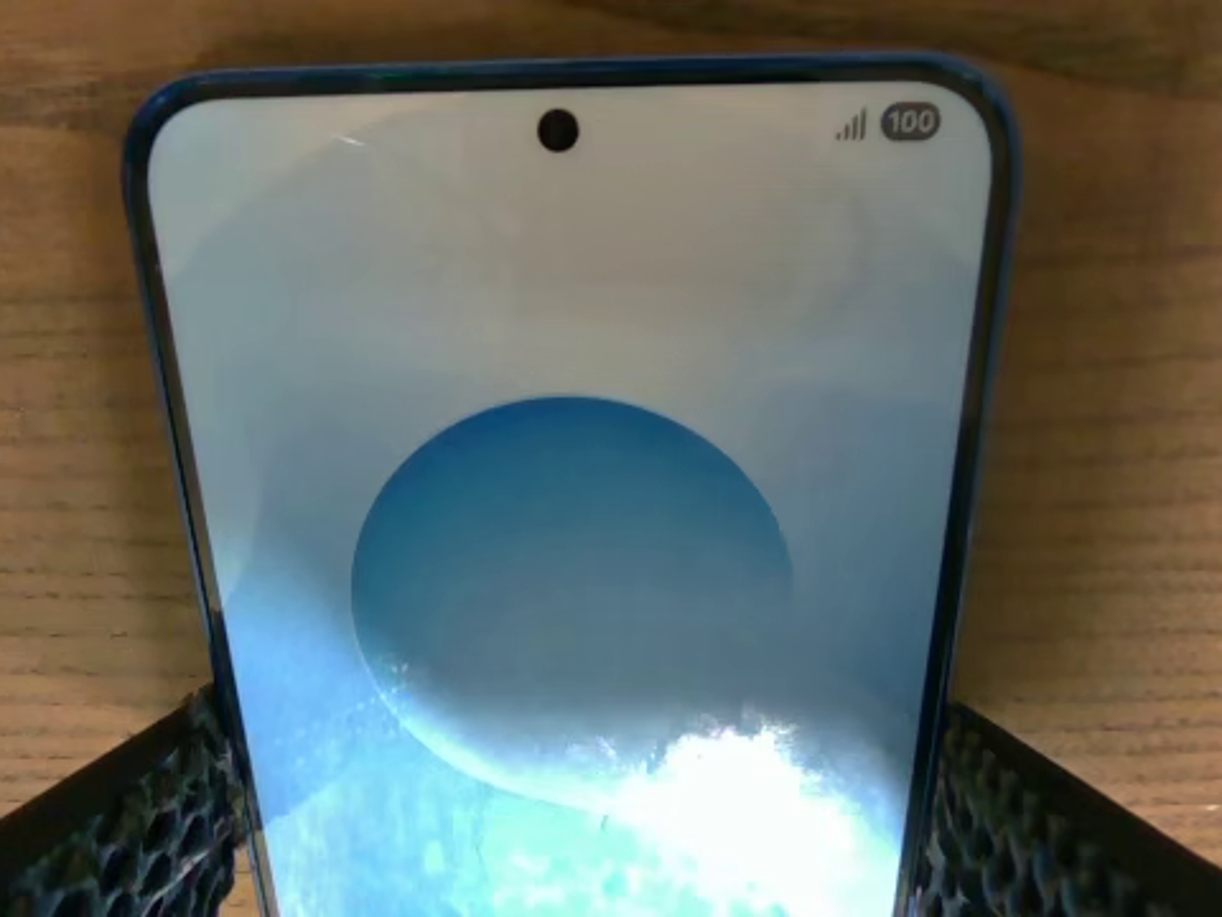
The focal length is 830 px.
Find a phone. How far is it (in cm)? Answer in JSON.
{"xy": [571, 304], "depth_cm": 7.3}
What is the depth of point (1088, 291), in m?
0.078
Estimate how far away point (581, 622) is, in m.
0.082
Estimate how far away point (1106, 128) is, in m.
0.074
